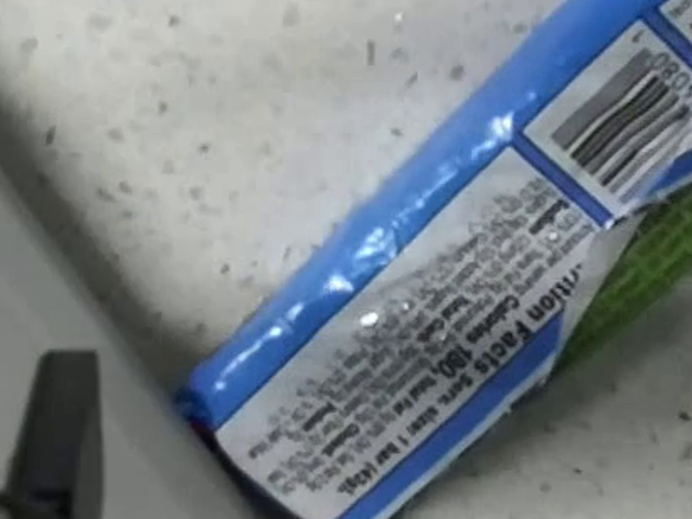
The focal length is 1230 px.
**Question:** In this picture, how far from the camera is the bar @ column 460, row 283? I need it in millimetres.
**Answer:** 201 millimetres

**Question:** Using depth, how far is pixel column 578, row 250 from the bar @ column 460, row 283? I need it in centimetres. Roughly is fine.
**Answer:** 2 centimetres

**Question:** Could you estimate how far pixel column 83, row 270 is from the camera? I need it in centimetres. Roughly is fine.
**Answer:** 22 centimetres

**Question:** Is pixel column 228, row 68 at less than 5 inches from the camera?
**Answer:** No

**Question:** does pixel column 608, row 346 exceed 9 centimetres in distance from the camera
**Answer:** Yes

